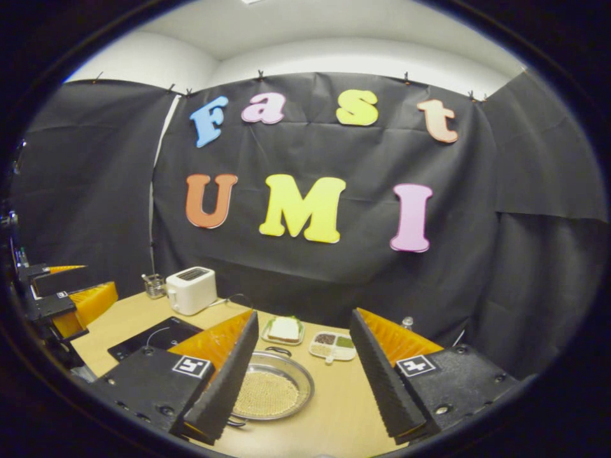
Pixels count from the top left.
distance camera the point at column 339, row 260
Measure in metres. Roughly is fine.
Maybe 0.86 metres.
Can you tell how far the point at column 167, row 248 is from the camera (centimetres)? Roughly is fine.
104 centimetres.
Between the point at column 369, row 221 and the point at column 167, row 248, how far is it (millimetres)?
It comes to 1136 millimetres.
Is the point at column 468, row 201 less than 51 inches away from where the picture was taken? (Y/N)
Y.
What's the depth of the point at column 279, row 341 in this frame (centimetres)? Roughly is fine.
Maybe 61 centimetres.
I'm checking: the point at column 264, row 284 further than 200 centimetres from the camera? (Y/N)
N.
